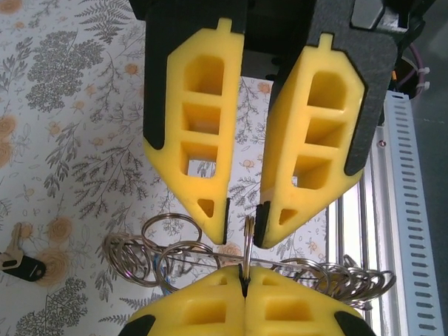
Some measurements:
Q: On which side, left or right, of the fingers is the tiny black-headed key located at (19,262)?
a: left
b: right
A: a
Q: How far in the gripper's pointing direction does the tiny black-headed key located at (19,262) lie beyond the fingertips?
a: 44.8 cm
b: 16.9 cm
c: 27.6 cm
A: b
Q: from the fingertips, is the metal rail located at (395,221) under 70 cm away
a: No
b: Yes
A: b
